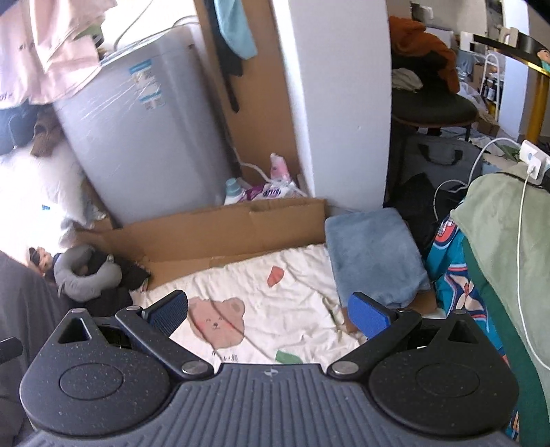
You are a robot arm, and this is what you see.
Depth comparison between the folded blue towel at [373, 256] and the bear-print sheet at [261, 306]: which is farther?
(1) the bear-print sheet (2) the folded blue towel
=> 1
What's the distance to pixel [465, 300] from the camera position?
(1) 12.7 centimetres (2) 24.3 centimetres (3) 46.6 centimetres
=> 3
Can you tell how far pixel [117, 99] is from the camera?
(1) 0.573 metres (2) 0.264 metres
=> 1
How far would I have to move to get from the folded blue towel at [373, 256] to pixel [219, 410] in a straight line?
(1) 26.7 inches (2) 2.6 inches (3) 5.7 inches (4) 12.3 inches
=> 1
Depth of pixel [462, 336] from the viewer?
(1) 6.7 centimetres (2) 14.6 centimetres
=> 1
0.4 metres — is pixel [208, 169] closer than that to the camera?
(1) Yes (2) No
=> 2
